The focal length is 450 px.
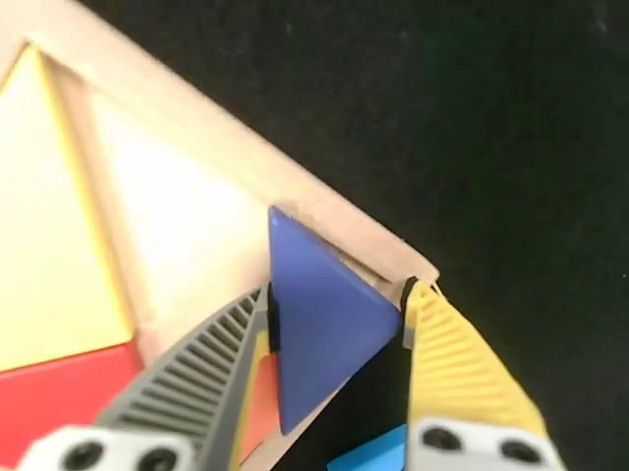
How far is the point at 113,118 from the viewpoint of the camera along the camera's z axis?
0.101 metres

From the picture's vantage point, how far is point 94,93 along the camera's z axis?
0.321 ft

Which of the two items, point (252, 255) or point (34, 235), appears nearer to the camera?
point (34, 235)

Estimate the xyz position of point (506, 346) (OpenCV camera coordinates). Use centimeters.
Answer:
(7.0, 4.1, 15.6)

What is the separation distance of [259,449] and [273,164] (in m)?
0.095

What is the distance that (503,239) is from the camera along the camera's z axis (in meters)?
0.138

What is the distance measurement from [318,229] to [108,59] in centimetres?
6.3

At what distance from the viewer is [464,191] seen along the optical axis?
5.07 inches

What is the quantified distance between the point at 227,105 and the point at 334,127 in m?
0.027

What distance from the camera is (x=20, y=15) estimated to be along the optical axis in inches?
3.37

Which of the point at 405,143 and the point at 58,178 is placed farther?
the point at 405,143

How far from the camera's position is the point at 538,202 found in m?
0.136

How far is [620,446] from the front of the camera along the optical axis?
19.9cm

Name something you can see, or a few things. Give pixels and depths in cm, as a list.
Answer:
- square wooden tray (296, 196): 11.5 cm
- dark blue triangle (324, 325): 11.7 cm
- yellow triangle (49, 246): 10.4 cm

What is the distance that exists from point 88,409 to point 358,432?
0.087 m

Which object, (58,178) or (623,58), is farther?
(623,58)

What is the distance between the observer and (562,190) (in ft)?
0.448

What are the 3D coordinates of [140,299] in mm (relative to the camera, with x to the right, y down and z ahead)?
(-44, 19, 119)
